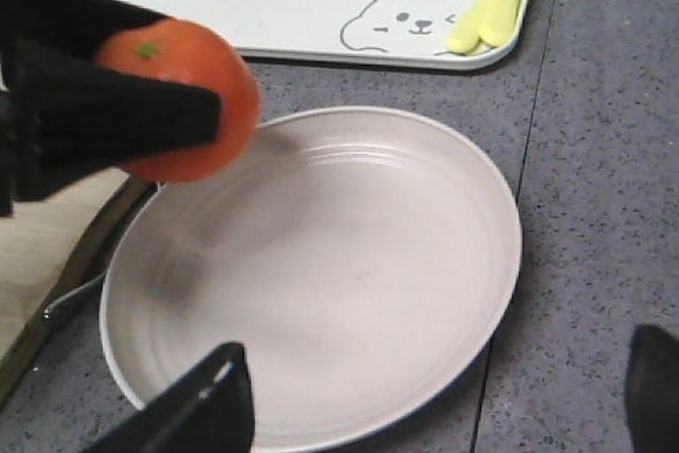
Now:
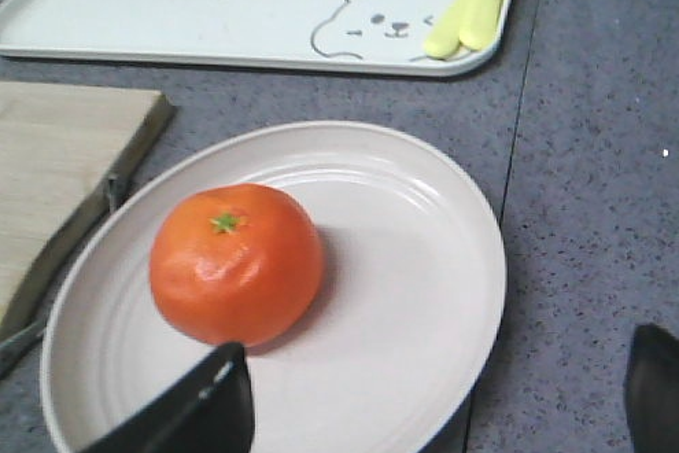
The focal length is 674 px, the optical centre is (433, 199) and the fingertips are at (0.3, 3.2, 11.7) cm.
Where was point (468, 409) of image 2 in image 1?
[485, 364]
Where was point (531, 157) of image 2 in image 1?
[546, 144]
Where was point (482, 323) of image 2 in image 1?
[497, 292]
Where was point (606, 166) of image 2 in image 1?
[616, 154]
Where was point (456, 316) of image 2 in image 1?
[474, 283]
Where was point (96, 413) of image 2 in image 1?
[150, 361]
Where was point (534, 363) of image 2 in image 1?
[545, 325]
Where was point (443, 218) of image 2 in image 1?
[464, 198]
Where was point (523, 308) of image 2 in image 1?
[536, 278]
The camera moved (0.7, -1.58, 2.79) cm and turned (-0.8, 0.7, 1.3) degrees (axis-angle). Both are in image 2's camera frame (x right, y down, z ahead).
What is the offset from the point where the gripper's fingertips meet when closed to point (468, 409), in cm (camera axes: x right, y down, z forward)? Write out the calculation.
Match in image 1: (485, 364)
Lens distortion: small
Without the rotation = (485, 364) rotated by (0.8, -0.7, -1.3) degrees = (480, 353)
Parallax in y = 353 - 409 = -56 px
Pixels from centre = 353 - 199 = 154 px
Depth = (focal length * move down - pixels from centre * move ahead) / parallax = (674 * (-1.58) - 154 * 2.79) / (-56) = (-1064.92 - 429.66) / (-56) = -1494.58 / (-56) = 26.7 cm
Right of the camera = (x - centre x) * depth / focal length = (468 - 433) * 26.7 / 674 = 1.4 cm
Down from the camera = (y - centre y) * depth / focal length = (409 - 199) * 26.7 / 674 = 8.3 cm
Offset = (right, down, depth) - fingertips = (1.4, 8.3, 26.7) - (0.3, 3.2, 11.7) = (1.1, 5.1, 15.0) cm
Between the fingers? no
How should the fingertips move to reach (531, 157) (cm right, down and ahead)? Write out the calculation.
Match in image 1: (546, 144)
Lens distortion: small
Without the rotation = (546, 144) rotated by (0.8, -0.7, -1.3) degrees = (536, 132)
Parallax in y = 132 - 157 = -25 px
Pixels from centre = 132 - 199 = -67 px
Depth = (focal length * move down - pixels from centre * move ahead) / parallax = (674 * (-1.58) - (-67) * 2.79) / (-25) = (-1064.92 - (-186.93)) / (-25) = -877.99 / (-25) = 35.1 cm
Right of the camera = (x - centre x) * depth / focal length = (531 - 433) * 35.1 / 674 = 5.1 cm
Down from the camera = (y - centre y) * depth / focal length = (157 - 199) * 35.1 / 674 = -2.2 cm
Offset = (right, down, depth) - fingertips = (5.1, -2.2, 35.1) - (0.3, 3.2, 11.7) = (4.8, -5.4, 23.4) cm
Between the fingers? no
